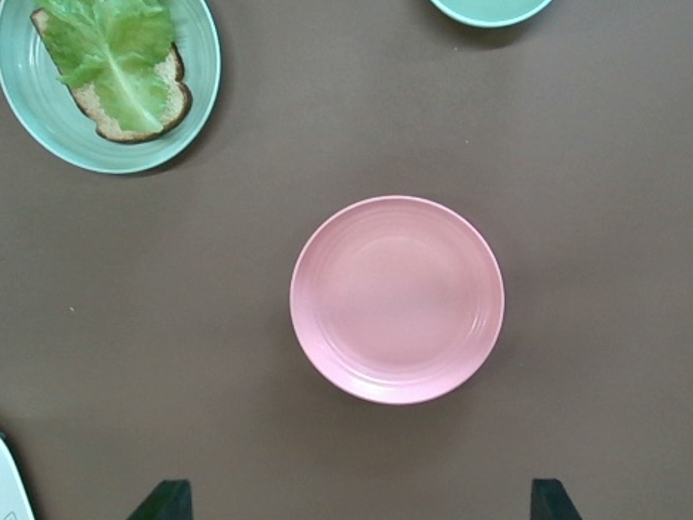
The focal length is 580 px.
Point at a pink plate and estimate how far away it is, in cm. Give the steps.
Position in the image: (396, 291)
Edge pixels: (291, 300), (503, 300)
Size in pixels = 503 − 291 = 212 px
True size ≈ 19.6 cm
Distance = focal length × true size / size in pixels = 580 × 19.6 / 212 = 53.6 cm
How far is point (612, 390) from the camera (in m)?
0.564
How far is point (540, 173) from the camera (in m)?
0.530
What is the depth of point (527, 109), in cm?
52.0
